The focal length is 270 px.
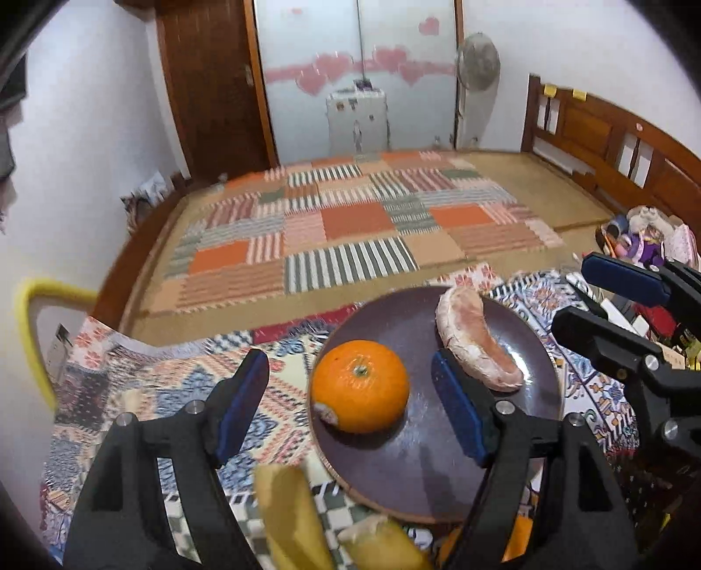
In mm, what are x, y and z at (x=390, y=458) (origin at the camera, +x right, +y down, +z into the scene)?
(26, 117, 151)

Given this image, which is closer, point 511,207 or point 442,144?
point 511,207

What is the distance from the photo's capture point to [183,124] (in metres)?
1.83

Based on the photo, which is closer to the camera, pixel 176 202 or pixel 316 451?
pixel 316 451

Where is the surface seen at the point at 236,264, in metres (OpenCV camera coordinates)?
(-0.288, -0.045, 0.634)

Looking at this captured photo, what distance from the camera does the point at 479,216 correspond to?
71.2cm

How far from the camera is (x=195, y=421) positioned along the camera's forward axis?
64 mm

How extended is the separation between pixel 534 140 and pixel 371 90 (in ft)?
3.40

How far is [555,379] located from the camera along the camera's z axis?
15.6 cm

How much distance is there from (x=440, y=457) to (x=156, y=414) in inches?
9.88

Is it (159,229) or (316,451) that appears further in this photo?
(159,229)

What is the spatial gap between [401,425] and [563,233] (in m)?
0.83

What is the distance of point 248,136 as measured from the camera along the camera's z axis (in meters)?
2.10

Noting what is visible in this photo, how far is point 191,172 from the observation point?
217.8 centimetres

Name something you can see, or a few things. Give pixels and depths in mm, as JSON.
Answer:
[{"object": "orange", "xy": [360, 386], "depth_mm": 147}]

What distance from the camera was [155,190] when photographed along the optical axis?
4.227 feet

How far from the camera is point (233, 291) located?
56.6 centimetres

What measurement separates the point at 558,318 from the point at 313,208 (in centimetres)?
77.6
